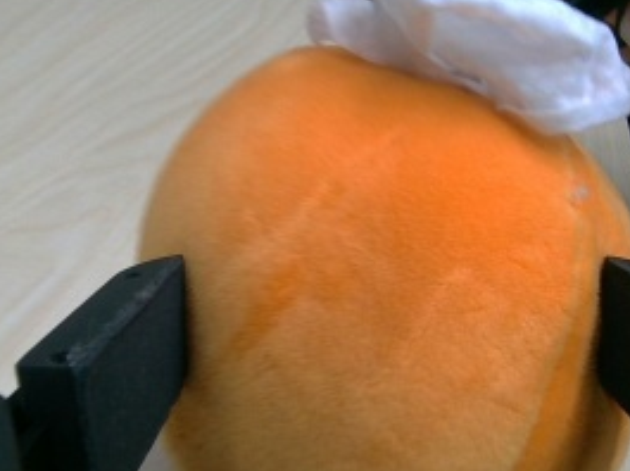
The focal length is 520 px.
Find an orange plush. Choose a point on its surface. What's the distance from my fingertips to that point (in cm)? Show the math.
Where the fingertips would meet: pixel (388, 284), depth ≈ 11.4 cm
Orange plush: pixel (395, 229), depth ≈ 9.3 cm
Forward = object depth - fingertip depth = 9.3 - 11.4 = -2.1 cm
Right of the fingertips ≈ 0.0 cm
Down from the fingertips ≈ -1.1 cm
Straight-line distance = √(forward² + right² + down²) = √((-2.1)² + 0.0² + (-1.1)²) = 2.4 cm
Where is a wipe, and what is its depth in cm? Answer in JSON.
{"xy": [455, 24], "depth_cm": 9.4}
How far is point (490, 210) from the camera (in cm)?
9.3
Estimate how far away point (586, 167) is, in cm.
9.2
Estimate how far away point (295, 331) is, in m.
0.093
